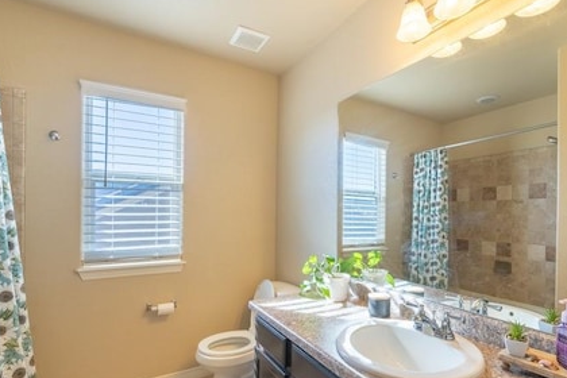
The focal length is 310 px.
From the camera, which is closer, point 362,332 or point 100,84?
point 362,332

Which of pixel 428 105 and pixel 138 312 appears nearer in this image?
pixel 428 105

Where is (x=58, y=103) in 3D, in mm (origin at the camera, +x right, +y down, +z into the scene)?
(-1347, -503, 2042)

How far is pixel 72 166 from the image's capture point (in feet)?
6.72

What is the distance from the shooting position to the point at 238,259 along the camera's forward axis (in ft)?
8.16

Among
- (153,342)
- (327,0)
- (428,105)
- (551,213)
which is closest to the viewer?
(551,213)

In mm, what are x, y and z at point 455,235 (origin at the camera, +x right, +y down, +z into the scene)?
(759, 207, 1277)

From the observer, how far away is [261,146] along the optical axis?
2.64 metres

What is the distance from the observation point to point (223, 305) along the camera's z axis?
241 centimetres

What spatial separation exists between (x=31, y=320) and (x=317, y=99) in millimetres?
2254

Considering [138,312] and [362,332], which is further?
[138,312]

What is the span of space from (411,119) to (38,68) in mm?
2162

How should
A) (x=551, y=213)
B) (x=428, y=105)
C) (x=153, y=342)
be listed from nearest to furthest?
1. (x=551, y=213)
2. (x=428, y=105)
3. (x=153, y=342)

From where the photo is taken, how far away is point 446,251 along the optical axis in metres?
1.33

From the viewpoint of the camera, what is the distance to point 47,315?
1920 millimetres

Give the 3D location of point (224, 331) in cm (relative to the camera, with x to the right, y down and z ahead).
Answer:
(-45, 114, 239)

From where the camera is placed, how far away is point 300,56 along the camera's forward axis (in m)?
2.41

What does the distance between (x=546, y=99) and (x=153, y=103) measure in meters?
2.21

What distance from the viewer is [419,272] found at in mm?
1446

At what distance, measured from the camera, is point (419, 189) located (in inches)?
58.1

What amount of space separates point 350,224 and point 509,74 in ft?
3.46

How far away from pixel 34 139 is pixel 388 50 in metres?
2.08

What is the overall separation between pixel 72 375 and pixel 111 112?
1698 millimetres
